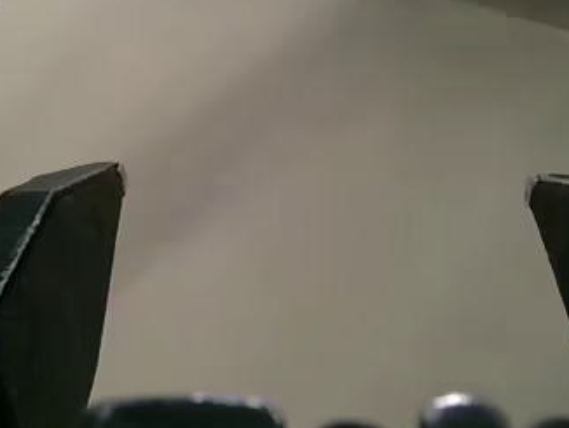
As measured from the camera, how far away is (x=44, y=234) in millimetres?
71

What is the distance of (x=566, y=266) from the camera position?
9.3 cm

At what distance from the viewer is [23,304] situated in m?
0.065

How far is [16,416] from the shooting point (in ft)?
0.205
